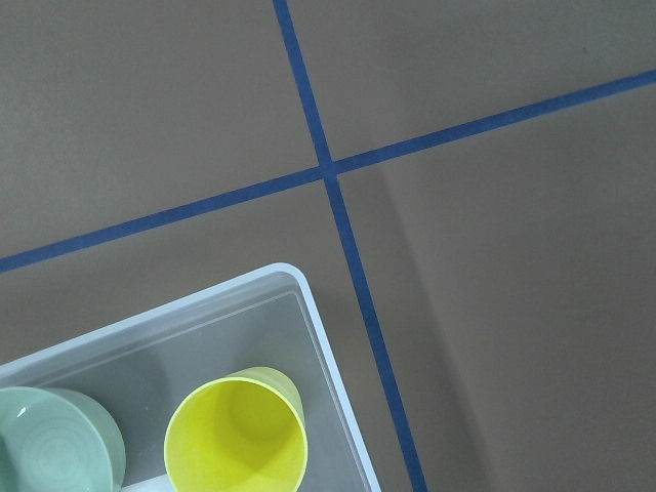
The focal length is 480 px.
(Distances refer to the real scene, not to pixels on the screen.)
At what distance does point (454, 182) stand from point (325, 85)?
0.12 metres

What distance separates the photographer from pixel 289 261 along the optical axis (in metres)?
0.35

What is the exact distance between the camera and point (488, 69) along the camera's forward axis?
352mm

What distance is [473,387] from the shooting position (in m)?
0.34

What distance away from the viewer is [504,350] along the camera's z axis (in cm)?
34.1

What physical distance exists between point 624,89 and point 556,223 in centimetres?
11.3

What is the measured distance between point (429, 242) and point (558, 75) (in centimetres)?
15.6

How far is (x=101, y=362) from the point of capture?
340mm

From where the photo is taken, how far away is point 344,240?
34.8 centimetres

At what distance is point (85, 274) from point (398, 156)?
0.24m

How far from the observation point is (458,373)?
0.34 m

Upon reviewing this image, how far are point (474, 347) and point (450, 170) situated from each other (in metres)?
0.13

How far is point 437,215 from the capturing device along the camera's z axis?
34.8cm

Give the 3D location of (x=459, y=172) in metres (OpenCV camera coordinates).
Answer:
(0.096, -0.056, 0.349)

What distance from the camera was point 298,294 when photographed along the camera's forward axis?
340mm

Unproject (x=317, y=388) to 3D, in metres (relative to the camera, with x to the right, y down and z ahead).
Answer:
(-0.008, 0.099, 0.338)

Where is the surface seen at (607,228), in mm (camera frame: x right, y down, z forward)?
(202, -15, 345)

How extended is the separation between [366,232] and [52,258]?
0.755 ft
